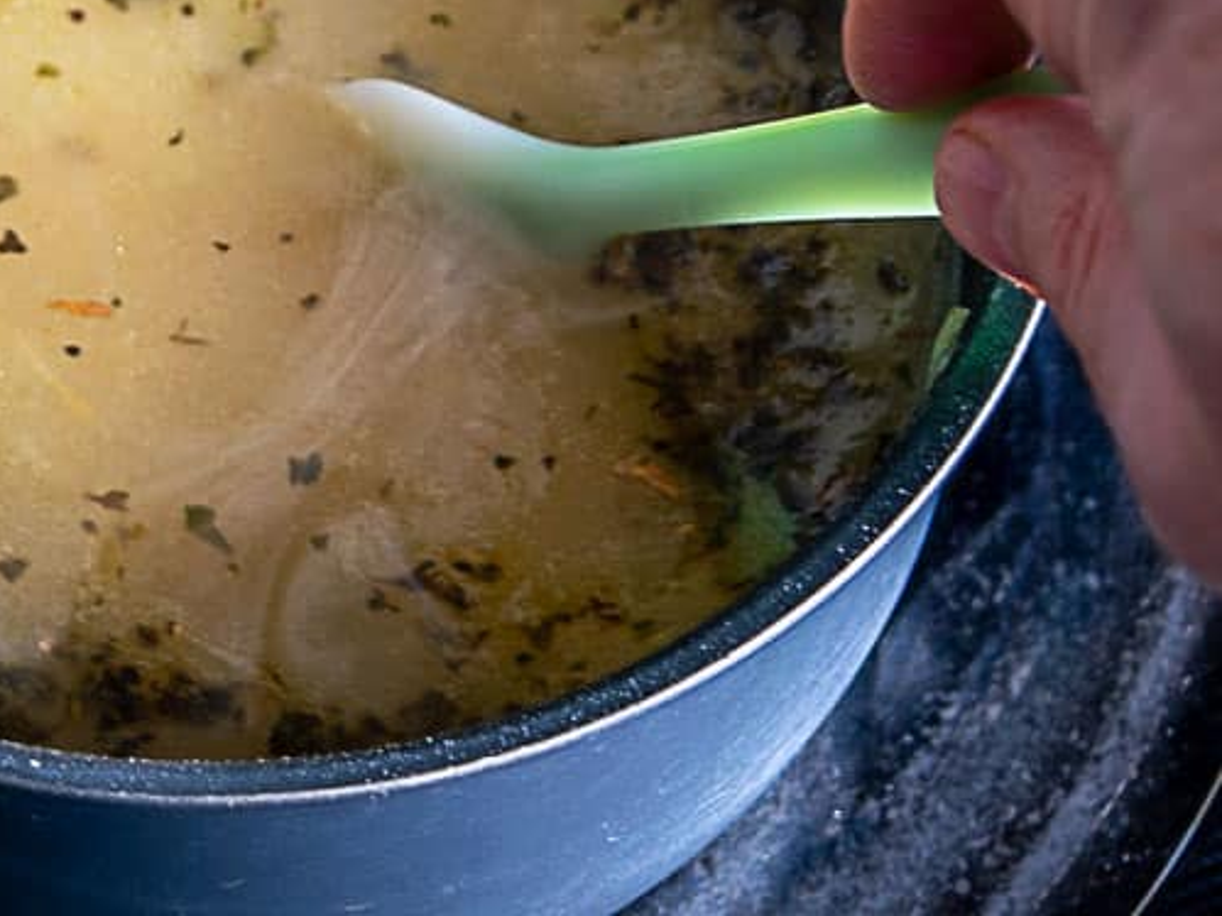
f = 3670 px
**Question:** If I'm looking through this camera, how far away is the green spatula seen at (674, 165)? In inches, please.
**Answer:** It's about 18.9 in away.

